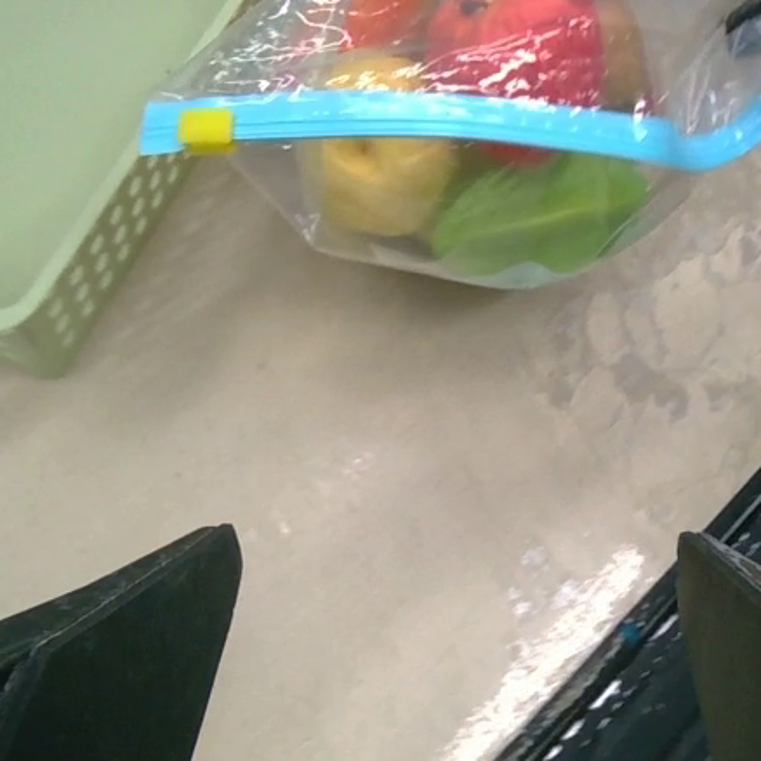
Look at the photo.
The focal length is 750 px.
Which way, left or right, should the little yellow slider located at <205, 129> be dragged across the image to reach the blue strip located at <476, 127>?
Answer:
Right
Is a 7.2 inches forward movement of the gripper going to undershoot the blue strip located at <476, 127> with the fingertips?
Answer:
No
